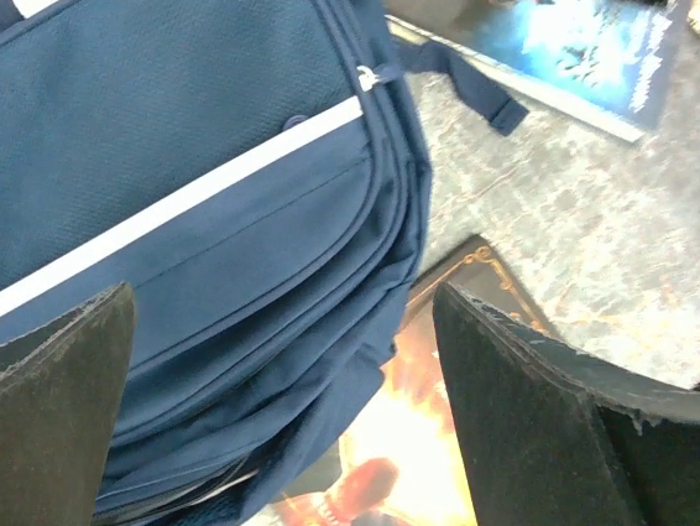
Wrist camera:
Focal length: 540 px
Am I to the right of the book at (576,48), meaning I should slide left?
1. Yes
2. No
Answer: 2
How far off is the book at (576,48) from whoever took this picture?
1. 369 millimetres
2. 615 millimetres
Answer: 1
